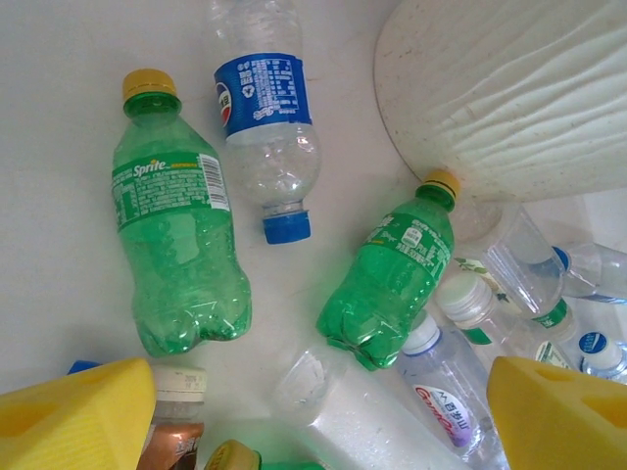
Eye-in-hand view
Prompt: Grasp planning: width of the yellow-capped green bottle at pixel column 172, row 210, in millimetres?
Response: 56 mm.

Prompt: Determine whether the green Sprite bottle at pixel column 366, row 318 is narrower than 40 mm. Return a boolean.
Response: False

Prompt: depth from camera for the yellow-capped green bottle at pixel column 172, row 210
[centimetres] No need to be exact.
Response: 19 cm.

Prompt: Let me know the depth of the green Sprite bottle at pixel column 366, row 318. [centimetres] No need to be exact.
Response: 24 cm.

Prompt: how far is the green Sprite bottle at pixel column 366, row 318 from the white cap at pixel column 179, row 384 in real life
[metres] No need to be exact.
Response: 0.11 m.

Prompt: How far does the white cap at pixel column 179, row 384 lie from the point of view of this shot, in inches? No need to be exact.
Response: 8 in.

